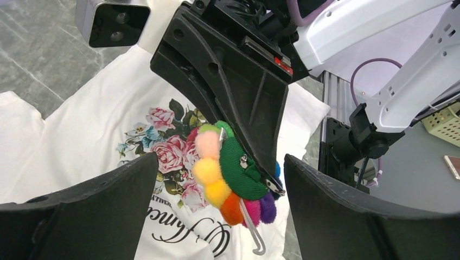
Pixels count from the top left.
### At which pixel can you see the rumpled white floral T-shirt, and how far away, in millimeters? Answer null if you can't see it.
(109, 124), 389 millimetres

